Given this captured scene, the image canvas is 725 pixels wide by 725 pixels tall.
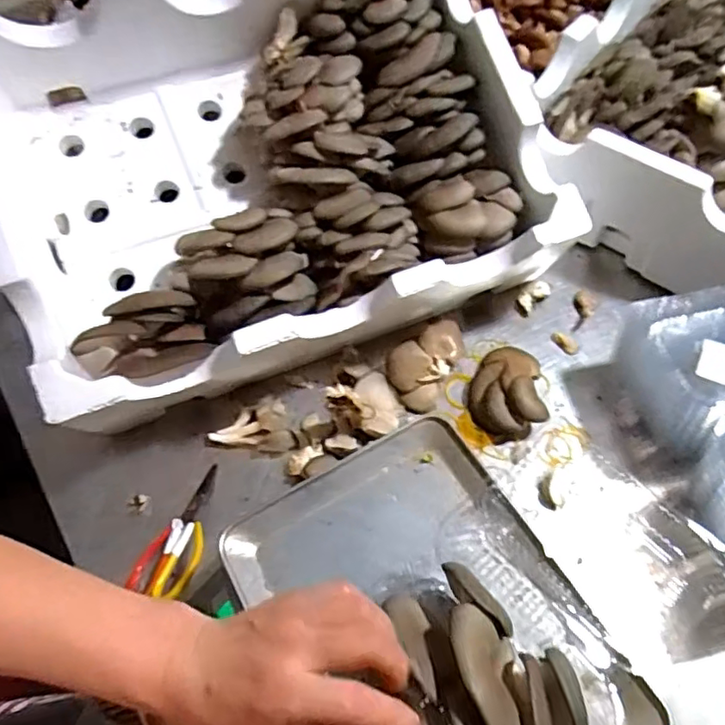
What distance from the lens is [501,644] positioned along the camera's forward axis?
0.413m

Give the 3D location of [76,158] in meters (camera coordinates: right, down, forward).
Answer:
(-0.336, -0.241, 0.751)

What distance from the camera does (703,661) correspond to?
507mm

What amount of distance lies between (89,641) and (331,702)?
145 mm

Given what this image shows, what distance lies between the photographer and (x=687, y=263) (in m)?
0.720

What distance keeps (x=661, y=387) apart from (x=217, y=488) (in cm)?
48.8

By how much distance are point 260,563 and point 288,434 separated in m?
0.189

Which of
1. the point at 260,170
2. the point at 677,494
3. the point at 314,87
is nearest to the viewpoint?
the point at 677,494

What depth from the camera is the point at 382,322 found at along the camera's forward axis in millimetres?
690

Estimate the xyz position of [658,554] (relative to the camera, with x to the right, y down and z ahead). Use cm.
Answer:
(30.5, 19.8, 58.7)

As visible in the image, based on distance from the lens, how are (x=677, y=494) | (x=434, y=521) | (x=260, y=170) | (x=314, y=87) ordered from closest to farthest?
(x=434, y=521) < (x=677, y=494) < (x=314, y=87) < (x=260, y=170)

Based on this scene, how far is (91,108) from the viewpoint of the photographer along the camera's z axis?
754 millimetres

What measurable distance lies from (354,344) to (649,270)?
0.403m

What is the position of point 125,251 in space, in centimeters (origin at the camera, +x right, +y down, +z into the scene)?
(-27.4, -12.8, 72.9)

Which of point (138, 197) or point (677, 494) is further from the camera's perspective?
point (138, 197)

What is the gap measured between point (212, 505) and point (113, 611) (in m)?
0.279

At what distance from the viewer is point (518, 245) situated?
2.130ft

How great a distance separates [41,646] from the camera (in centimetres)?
34.7

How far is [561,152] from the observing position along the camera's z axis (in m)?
0.715

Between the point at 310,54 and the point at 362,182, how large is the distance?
175 mm

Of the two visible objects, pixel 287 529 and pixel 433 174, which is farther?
pixel 433 174

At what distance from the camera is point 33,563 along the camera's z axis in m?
0.371

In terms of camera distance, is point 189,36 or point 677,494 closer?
point 677,494
